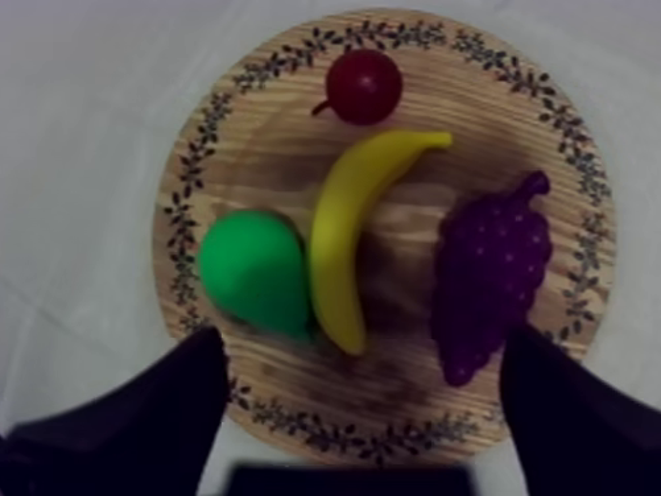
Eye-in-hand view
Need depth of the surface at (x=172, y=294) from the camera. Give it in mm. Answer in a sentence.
From the viewpoint of this photo, the surface at (x=172, y=294) is 341 mm away.

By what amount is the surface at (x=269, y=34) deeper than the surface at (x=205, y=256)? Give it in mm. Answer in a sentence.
Relative to the surface at (x=205, y=256), the surface at (x=269, y=34) is further back by 59 mm.

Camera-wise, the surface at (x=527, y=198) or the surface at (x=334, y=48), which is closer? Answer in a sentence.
Of the surface at (x=527, y=198) and the surface at (x=334, y=48), the lower depth value goes to the surface at (x=527, y=198).

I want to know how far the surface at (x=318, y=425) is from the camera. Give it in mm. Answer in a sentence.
The camera depth at the surface at (x=318, y=425) is 318 mm.

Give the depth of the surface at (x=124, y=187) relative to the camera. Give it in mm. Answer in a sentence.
The camera's distance to the surface at (x=124, y=187) comes out to 364 mm.

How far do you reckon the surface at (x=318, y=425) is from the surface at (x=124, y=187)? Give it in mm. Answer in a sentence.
The vector from the surface at (x=318, y=425) to the surface at (x=124, y=187) has a length of 222 mm.

